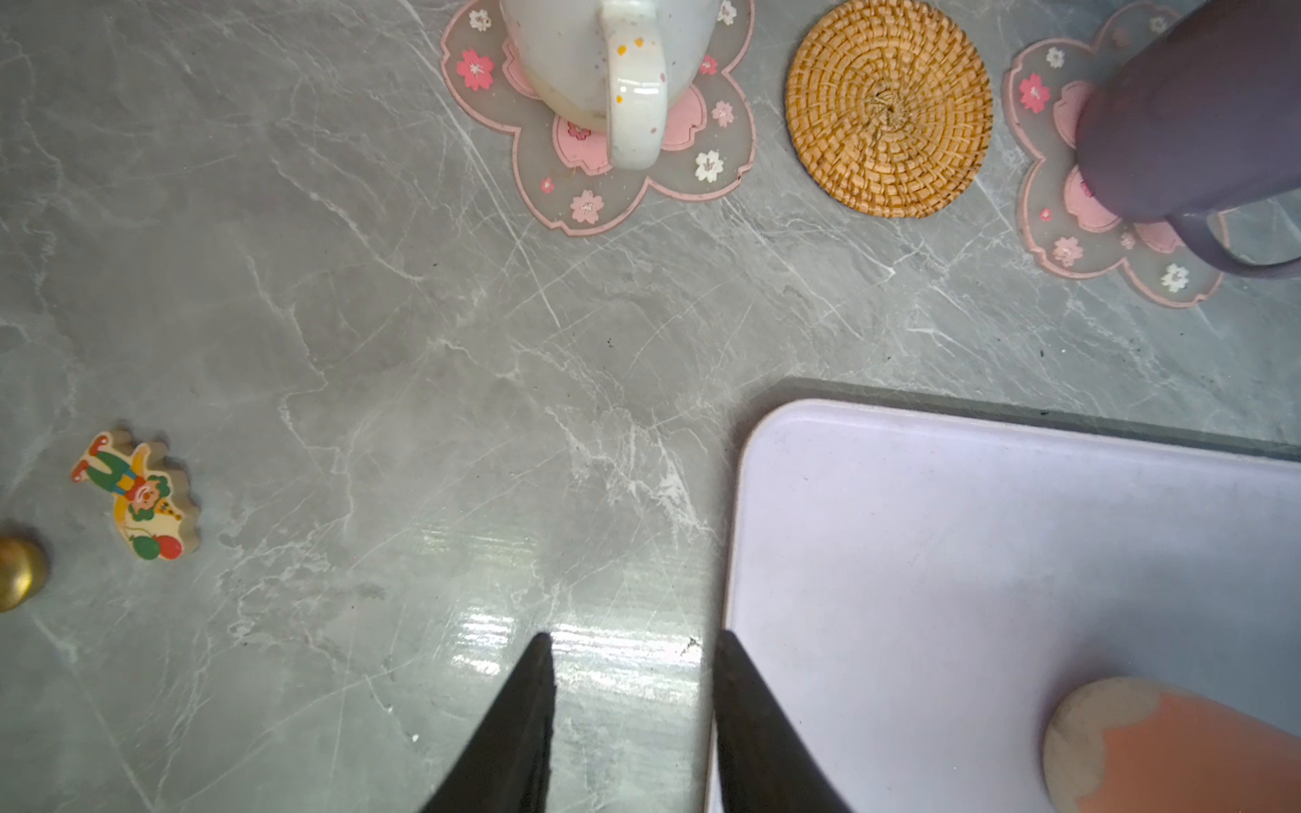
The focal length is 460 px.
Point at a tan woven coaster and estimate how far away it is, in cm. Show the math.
Pixel: (888, 82)
Endpoints: (787, 108), (991, 108)
Apparent size = 991 − 787 = 204 px
True size ≈ 10.8 cm
Depth = focal length × true size ÷ apparent size = 460 × 10.8 ÷ 204 = 24.4 cm
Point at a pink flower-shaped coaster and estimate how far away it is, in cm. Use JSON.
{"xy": [580, 196], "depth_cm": 21.7}
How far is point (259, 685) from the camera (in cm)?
19.8
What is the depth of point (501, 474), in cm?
21.0
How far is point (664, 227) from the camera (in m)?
0.222
